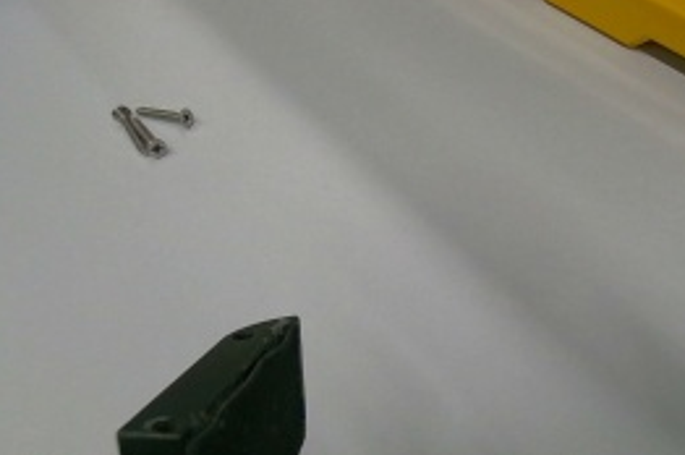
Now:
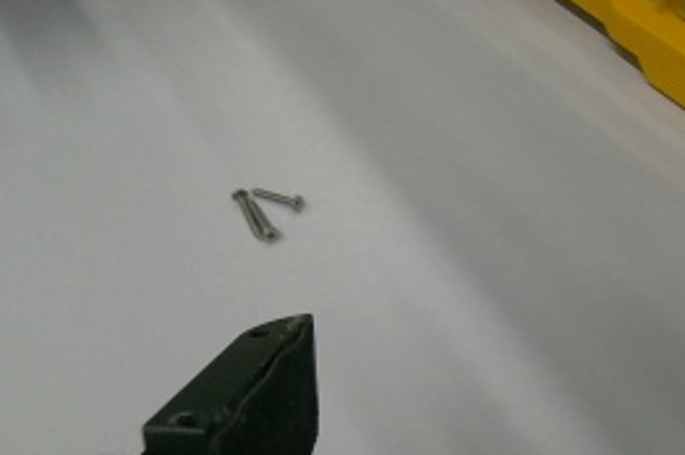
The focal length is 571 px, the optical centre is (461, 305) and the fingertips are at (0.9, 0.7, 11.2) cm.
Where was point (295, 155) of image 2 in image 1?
[183, 75]
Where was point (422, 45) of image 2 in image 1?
out of view
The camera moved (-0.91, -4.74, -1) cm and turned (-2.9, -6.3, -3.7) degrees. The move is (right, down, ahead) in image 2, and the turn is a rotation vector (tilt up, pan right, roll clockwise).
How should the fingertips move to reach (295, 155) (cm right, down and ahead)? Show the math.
In image 1: (183, 75)
Lens distortion: small
With the camera's turn undone = (183, 75) rotated by (2.9, 6.3, 3.7) degrees = (267, 37)
Disparity in y = 37 - 155 = -118 px
Pixels from centre = 37 - 305 = -268 px
Depth = (focal length * move down - pixels from centre * move ahead) / disparity = (571 * (-4.74) - (-268) * (-1)) / (-118) = (-2706.54 - 268) / (-118) = -2974.54 / (-118) = 25.2 cm
Right of the camera = (x - centre x) * depth / focal length = (295 - 461) * 25.2 / 571 = -7.3 cm
Down from the camera = (y - centre y) * depth / focal length = (155 - 305) * 25.2 / 571 = -6.6 cm
From the fingertips = (right, down, depth) - fingertips = (-7.3, -6.6, 25.2) - (0.9, 0.7, 11.2) = (-8.2, -7.3, 14.0) cm
Is that point where the fingertips would close? no
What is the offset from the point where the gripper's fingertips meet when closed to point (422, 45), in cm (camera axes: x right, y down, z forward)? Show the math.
In image 1: out of view, so can't triangulate
Depth by eye: about 27.9 cm
Right of the camera = (x - centre x) * depth / focal length = (422 - 461) * 27.9 / 571 = -1.9 cm
Down from the camera = (y - centre y) * depth / focal length = (45 - 305) * 27.9 / 571 = -12.7 cm
From the fingertips = (right, down, depth) - fingertips = (-1.9, -12.7, 27.9) - (0.9, 0.7, 11.2) = (-2.8, -13.4, 16.7) cm
Is that point where the fingertips would close? no
